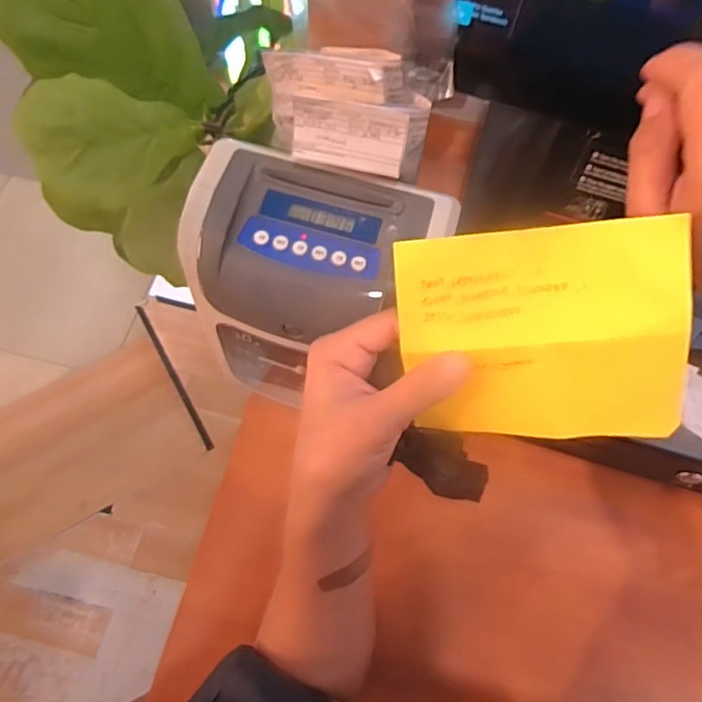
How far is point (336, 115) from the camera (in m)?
0.33
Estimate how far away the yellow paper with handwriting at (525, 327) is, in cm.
25.1
